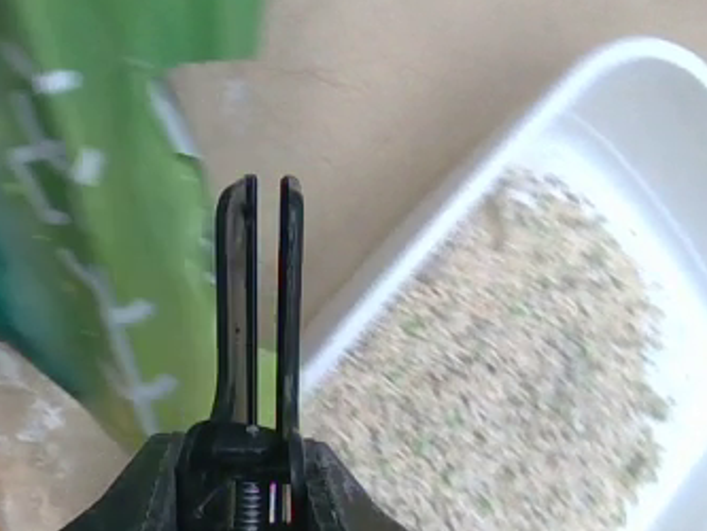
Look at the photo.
**Question:** Is the spot at pixel (476, 298) less than 0.18 m away from where the picture was taken?
**Answer:** Nope.

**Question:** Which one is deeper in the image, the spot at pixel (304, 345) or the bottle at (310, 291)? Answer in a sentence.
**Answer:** There isn't a bottle in this view.

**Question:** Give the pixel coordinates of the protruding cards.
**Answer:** I don't see the protruding cards anywhere in the frame.

**Question:** i need the depth for the litter at (512, 383)
Use metres. Tell me briefly.
**Answer:** Maybe 0.428 m.

